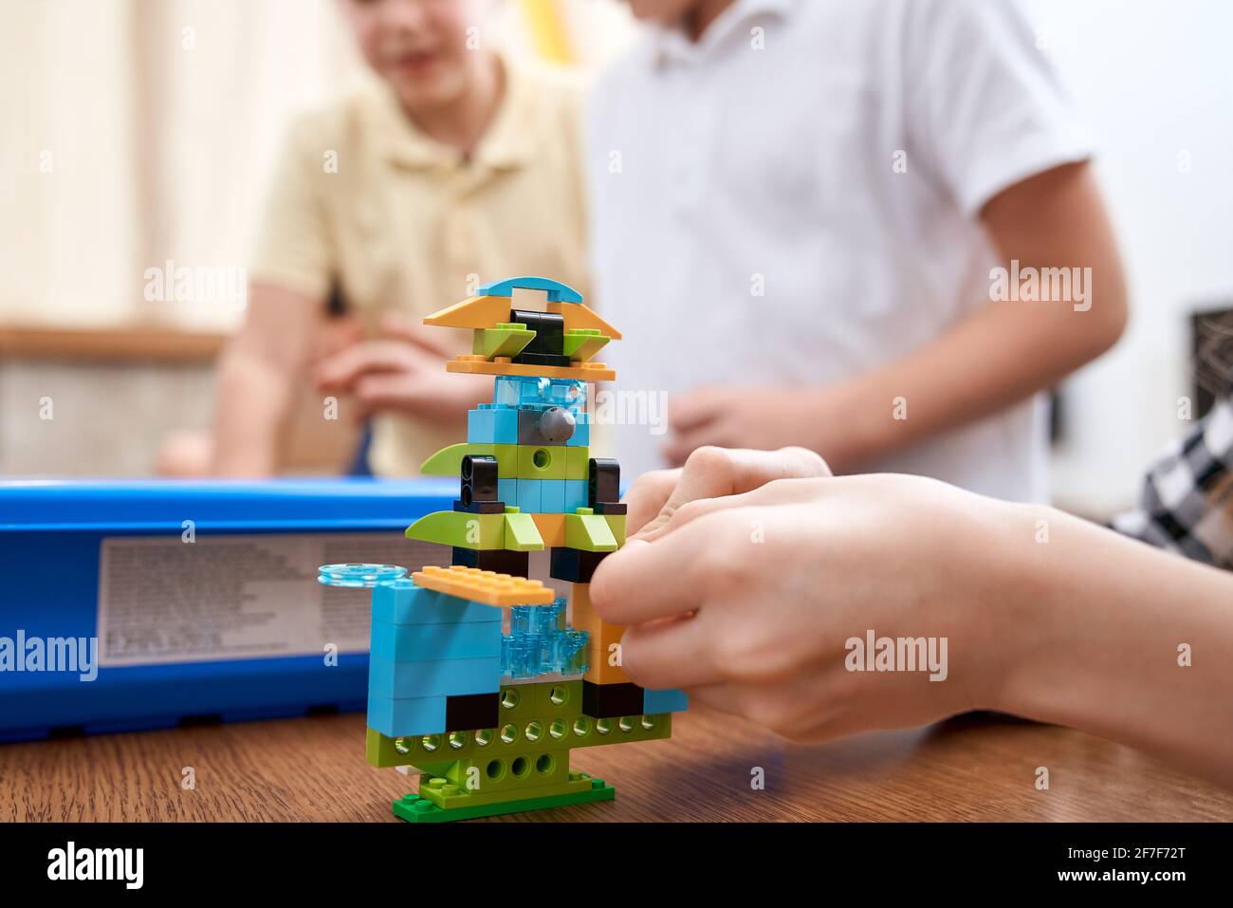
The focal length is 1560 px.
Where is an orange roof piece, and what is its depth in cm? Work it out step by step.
Position in the image: (530, 369)
Opposite edges: (445, 364), (616, 374)
Size in pixels = sqrt((616 - 445)**2 + (374 - 364)**2) = 171 px
Physical size ~ 4.4 cm
Distance = focal length * physical size / size in pixels = 1560 * 4.4 / 171 = 40.1 cm
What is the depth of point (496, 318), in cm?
40.4
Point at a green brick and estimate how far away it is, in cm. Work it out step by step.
Position in the image: (516, 738)
Opposite edges: (368, 752), (671, 723)
Size in pixels = sqrt((671 - 368)**2 + (752 - 723)**2) = 304 px
Physical size ~ 7.9 cm
Distance = focal length * physical size / size in pixels = 1560 * 7.9 / 304 = 40.5 cm
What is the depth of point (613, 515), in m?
0.410
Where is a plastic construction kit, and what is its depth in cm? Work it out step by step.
Position in the image: (467, 607)
Opposite edges: (485, 814), (541, 278)
Size in pixels = sqrt((541 - 485)**2 + (814 - 278)**2) = 539 px
Physical size ~ 14.0 cm
Distance = focal length * physical size / size in pixels = 1560 * 14.0 / 539 = 40.5 cm
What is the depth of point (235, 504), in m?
0.488
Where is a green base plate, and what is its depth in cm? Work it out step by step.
Position in the image: (438, 816)
Opposite edges: (394, 813), (616, 793)
Size in pixels = sqrt((616 - 394)**2 + (813 - 793)**2) = 223 px
Physical size ~ 5.8 cm
Distance = focal length * physical size / size in pixels = 1560 * 5.8 / 223 = 40.6 cm
